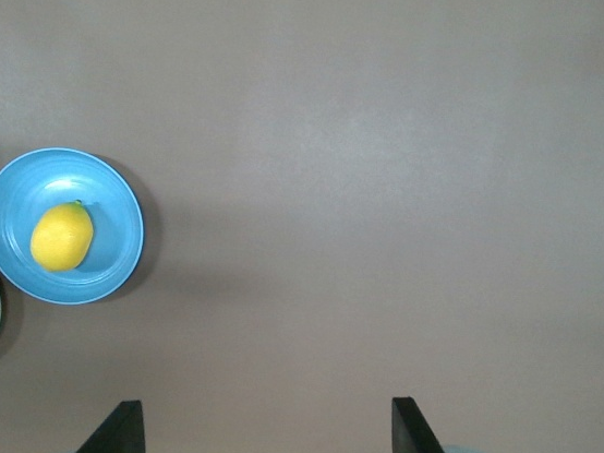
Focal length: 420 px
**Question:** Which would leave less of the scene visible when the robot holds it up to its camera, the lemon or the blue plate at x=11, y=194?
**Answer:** the blue plate

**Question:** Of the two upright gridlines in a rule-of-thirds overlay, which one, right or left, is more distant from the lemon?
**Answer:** right

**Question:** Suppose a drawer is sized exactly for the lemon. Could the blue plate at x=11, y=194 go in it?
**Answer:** no

